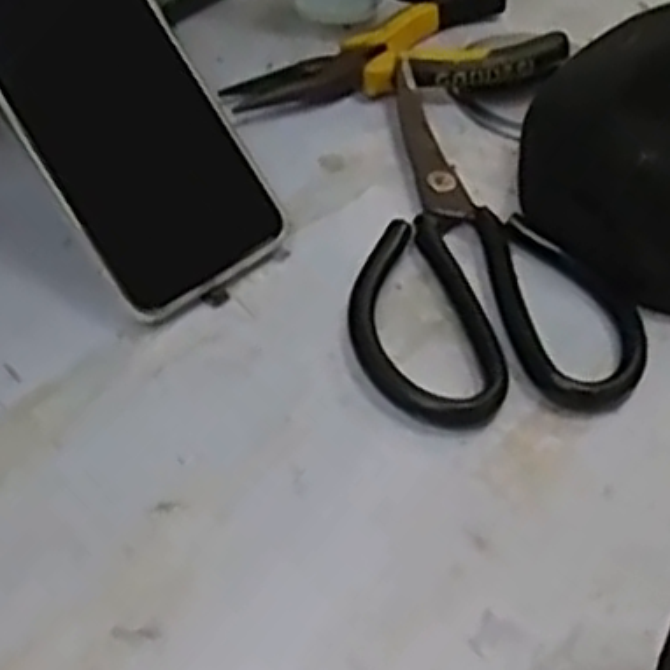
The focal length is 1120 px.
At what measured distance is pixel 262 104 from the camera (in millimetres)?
494

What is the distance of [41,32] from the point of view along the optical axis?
0.40 meters

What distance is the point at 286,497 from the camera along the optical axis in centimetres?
36.1

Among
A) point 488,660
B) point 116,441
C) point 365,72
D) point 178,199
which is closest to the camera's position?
point 488,660

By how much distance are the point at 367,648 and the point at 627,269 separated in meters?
0.18

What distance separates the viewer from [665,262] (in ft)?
1.34

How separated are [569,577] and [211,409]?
0.13 metres

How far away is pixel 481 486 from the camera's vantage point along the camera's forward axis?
369mm

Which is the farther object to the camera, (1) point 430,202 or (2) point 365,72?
(2) point 365,72

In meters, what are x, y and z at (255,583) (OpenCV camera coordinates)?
(-0.024, 0.074, 0.339)

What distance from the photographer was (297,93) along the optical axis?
19.55 inches

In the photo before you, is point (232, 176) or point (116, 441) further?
point (232, 176)

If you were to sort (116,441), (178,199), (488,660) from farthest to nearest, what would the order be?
(178,199) > (116,441) > (488,660)

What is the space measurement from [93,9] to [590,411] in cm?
23.5

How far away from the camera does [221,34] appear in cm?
53.2

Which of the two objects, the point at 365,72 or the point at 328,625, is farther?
the point at 365,72

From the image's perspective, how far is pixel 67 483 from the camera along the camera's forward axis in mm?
358

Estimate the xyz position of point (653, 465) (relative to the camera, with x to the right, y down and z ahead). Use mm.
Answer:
(105, 43, 375)

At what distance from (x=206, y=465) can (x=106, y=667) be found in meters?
0.07

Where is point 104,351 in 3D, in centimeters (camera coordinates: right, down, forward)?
(-8.2, 0.6, 39.4)

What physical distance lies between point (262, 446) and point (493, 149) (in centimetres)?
19.0

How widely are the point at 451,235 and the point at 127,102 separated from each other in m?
0.14

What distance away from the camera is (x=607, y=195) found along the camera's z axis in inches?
16.18
